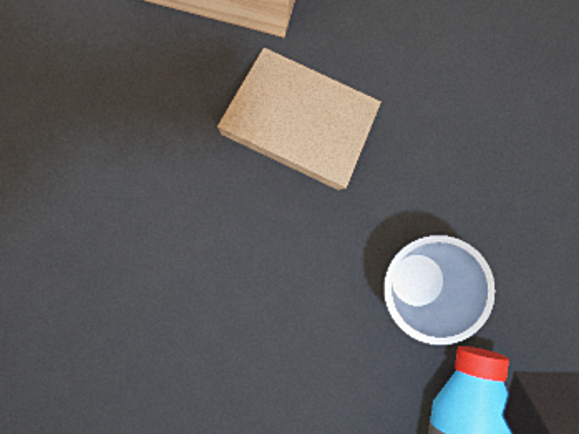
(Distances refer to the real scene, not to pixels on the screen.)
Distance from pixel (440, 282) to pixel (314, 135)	5.2 inches
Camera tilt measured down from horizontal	87 deg
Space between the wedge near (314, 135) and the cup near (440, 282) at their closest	2.0 inches
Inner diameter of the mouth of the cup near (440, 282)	2.2 inches
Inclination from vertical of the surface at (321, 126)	60 deg
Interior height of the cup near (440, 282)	2.0 inches
